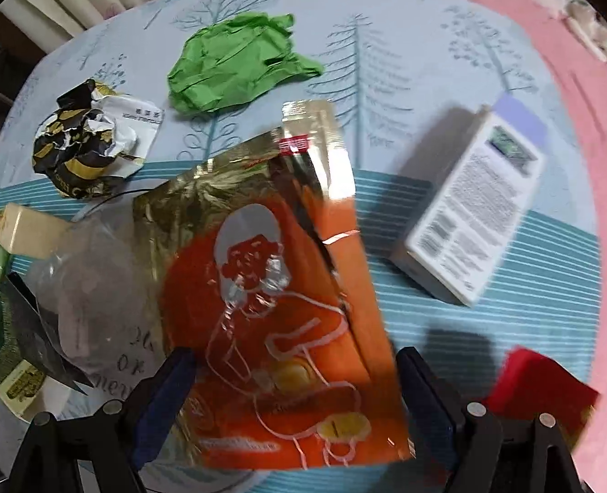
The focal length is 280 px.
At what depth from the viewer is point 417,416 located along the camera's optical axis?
78 millimetres

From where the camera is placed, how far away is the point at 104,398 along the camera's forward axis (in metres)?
0.110

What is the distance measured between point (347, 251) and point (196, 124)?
10.7 centimetres

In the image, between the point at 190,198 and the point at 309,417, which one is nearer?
the point at 309,417

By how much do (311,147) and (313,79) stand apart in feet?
0.215

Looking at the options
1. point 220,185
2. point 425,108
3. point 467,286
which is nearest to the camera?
point 467,286

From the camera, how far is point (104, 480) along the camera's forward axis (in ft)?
0.109

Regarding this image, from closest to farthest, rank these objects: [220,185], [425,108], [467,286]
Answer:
[467,286] → [220,185] → [425,108]

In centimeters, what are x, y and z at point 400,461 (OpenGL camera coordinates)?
(4.7, -9.9, -9.7)

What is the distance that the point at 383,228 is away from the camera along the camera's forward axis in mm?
118

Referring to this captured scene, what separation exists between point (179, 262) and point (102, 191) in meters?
0.072

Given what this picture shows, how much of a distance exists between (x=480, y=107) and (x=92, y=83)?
22.8 centimetres

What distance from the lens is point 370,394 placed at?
0.284 ft

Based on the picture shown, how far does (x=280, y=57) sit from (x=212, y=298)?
0.113 m

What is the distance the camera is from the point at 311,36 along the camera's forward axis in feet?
0.469

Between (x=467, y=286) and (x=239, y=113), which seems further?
(x=239, y=113)

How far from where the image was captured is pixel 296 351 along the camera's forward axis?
0.090m

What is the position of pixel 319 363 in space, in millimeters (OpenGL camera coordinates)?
(6, -39, -88)

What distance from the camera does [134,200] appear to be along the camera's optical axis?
0.411 feet

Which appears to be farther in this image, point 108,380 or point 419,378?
point 108,380

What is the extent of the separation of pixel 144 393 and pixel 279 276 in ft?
0.196

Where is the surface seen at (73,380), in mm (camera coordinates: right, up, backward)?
(-136, -75, -109)

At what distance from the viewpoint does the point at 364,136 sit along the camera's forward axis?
0.126 m
